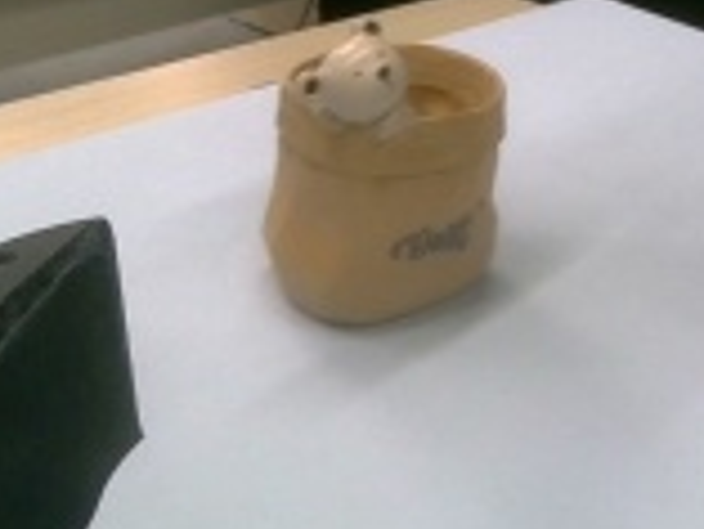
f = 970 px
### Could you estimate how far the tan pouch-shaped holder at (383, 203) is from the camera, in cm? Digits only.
31.0

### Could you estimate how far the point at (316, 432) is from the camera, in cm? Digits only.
29.6

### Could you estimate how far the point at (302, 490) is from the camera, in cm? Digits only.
27.6

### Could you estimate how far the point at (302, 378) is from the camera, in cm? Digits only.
31.6

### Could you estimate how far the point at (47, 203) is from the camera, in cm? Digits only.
40.8

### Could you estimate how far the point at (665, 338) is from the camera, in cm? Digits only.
33.0

